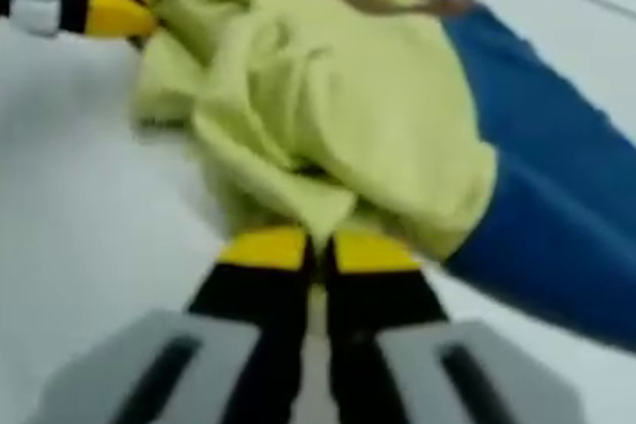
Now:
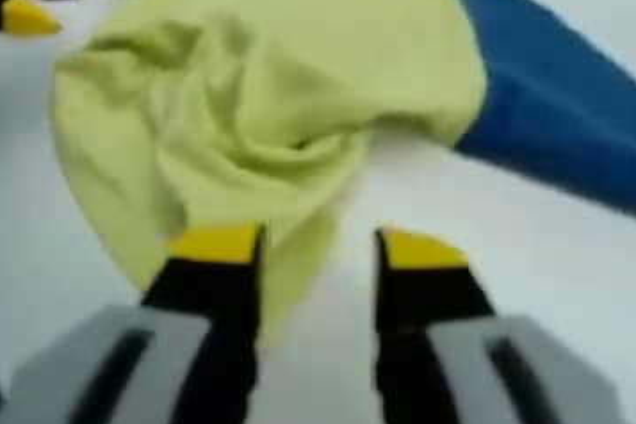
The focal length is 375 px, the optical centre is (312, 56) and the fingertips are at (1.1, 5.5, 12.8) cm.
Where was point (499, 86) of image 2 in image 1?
[504, 179]
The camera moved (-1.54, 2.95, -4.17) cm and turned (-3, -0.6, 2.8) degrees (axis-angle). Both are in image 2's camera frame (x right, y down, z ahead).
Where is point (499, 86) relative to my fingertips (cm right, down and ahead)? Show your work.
Same point in image 1: (504, 179)
Lens distortion: too large to triangulate
Depth by eye ≈ 19.4 cm
Right of the camera ≈ 10.6 cm
Down from the camera ≈ 1.7 cm
Offset = (right, down, depth) - fingertips = (10.6, 1.7, 19.4) - (1.1, 5.5, 12.8) = (9.5, -3.8, 6.6) cm
Between the fingers? no
